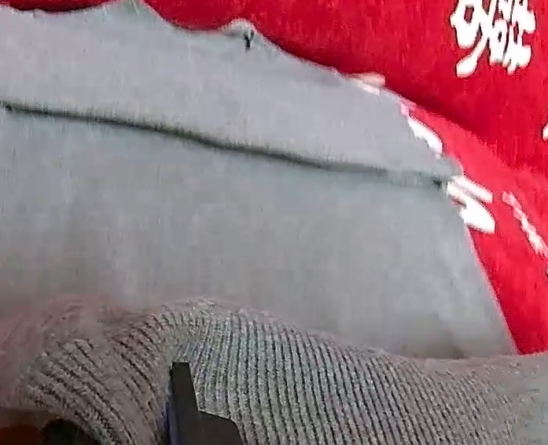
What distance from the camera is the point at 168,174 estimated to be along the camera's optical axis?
28.3 cm

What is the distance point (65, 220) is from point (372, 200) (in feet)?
0.749

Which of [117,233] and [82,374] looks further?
[117,233]

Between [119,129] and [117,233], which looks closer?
[117,233]

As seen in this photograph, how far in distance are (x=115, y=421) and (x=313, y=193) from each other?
0.263m

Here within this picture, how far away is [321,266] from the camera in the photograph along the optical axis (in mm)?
294

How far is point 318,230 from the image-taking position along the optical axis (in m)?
0.313

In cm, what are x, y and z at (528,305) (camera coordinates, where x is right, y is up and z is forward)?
(24.6, -7.1, 40.8)

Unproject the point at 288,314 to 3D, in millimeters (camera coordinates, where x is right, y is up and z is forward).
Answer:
(8, -49, 257)

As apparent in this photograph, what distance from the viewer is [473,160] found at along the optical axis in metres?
0.594

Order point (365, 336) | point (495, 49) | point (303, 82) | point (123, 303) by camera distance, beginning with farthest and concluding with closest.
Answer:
point (495, 49), point (303, 82), point (365, 336), point (123, 303)

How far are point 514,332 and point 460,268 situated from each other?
0.078 meters

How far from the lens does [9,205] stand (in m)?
0.219

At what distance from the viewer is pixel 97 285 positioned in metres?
0.215

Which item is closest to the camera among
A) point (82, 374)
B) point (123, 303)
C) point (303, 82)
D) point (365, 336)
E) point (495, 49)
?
point (82, 374)

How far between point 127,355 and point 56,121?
218mm

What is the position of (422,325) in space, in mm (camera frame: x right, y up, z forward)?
(101, -65, 307)

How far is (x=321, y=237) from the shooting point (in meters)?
0.311

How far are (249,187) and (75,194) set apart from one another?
112 mm

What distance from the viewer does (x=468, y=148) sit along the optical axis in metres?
0.624

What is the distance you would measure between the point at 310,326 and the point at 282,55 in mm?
342

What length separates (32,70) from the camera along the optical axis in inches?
11.35

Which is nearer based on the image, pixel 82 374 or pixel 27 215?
pixel 82 374
